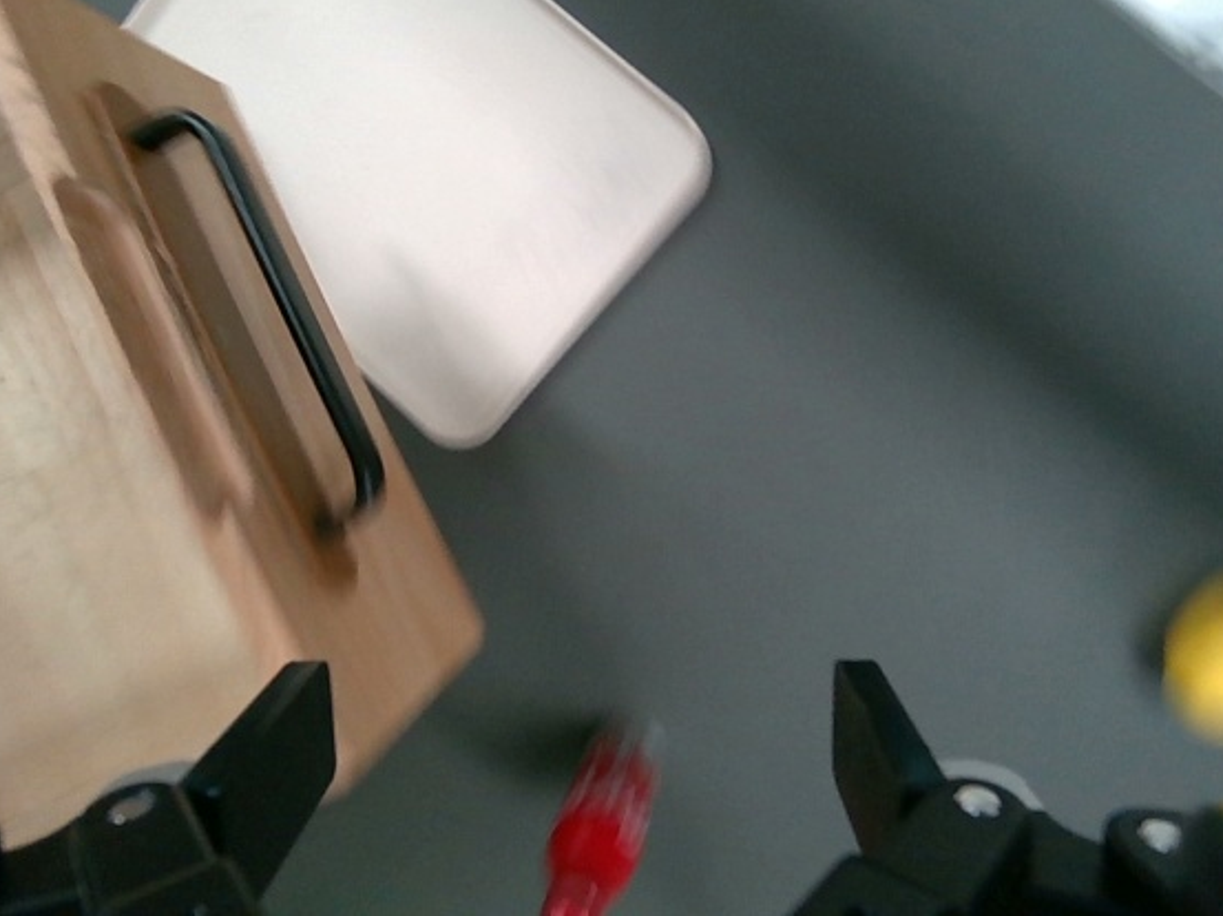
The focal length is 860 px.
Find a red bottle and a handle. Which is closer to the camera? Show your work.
Red bottle: pixel (600, 833), depth ≈ 46.0 cm
Handle: pixel (158, 131), depth ≈ 27.2 cm
Depths: 27.2 < 46.0
Closer to the camera: handle
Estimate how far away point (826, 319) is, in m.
0.549
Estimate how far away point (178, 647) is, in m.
0.352
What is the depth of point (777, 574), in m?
0.561
